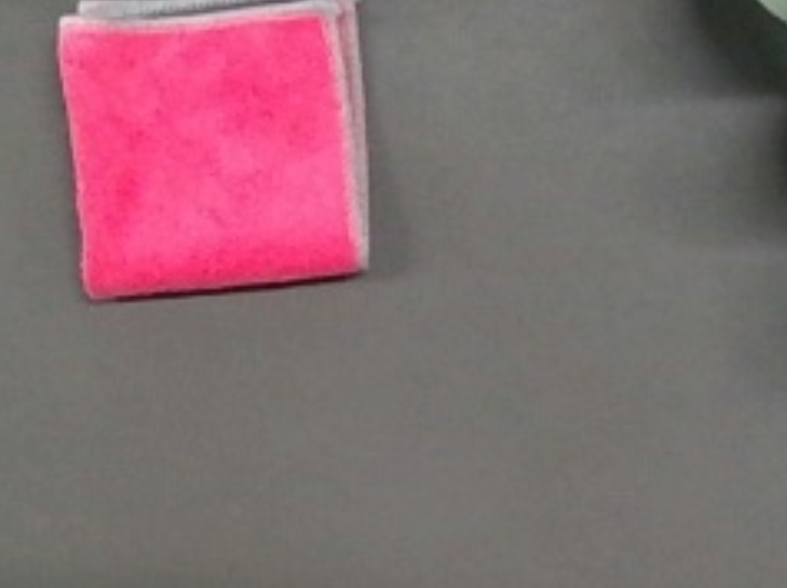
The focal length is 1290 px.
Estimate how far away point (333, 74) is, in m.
0.530
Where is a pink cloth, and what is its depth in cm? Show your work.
Location: (217, 121)
Opposite edges: (75, 154), (359, 128)
Apparent size = √((359 - 75)² + (154 - 128)²) = 285 px
Real size ≈ 12.0 cm
Depth = focal length × real size / apparent size = 1290 × 12.0 / 285 = 54.3 cm
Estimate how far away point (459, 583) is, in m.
0.583
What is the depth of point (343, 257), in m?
0.544
